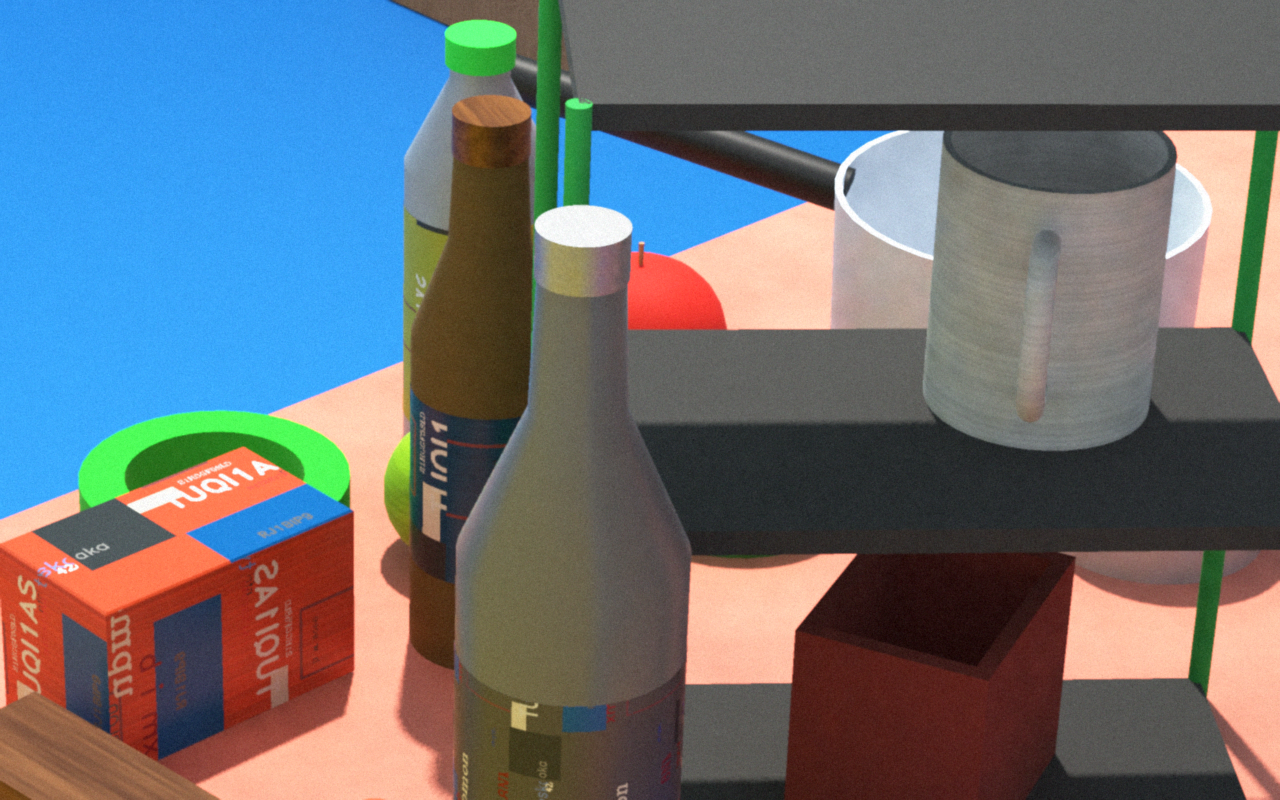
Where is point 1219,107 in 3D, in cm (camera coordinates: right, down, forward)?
(18.6, -9.4, 117.2)

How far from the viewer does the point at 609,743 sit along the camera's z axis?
117.1 centimetres

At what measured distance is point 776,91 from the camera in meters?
1.17

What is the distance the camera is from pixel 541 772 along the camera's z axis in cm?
117.4

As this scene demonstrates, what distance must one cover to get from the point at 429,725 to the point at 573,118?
0.35 metres

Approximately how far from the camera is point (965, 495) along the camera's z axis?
125.9 cm

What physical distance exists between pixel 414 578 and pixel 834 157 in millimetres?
2004

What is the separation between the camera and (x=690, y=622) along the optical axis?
149.7 cm

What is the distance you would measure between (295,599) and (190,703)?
0.06 meters

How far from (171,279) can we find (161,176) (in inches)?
8.42

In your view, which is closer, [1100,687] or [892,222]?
[1100,687]

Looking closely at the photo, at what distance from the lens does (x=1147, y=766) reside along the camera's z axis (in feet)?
4.58

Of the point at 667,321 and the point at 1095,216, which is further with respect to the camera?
the point at 667,321

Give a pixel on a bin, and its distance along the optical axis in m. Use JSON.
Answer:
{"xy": [924, 702], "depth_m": 1.299}

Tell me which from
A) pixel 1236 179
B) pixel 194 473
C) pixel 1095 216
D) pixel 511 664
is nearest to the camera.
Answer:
pixel 511 664

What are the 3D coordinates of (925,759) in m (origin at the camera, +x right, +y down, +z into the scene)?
(0.102, 0.129, 1.309)

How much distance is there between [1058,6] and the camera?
124.1 centimetres

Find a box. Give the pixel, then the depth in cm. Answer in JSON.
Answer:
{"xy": [182, 603], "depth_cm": 137.1}

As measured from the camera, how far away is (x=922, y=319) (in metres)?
1.60
